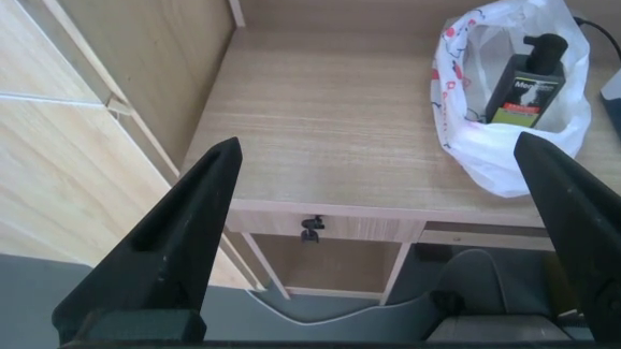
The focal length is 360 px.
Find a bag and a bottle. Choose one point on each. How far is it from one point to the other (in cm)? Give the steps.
Bag: pixel (480, 39), depth ≈ 55.5 cm
Bottle: pixel (533, 78), depth ≈ 40.2 cm
Offset across the image ≈ 9.9 cm
Depth offset = 55.5 - 40.2 = 15.3 cm
Straight-line distance = √(offset across the image² + depth offset²) = √(9.9² + 15.3²) = 18.2 cm
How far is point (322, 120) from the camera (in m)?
0.484
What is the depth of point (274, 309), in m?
1.018
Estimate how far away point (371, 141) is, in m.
0.466
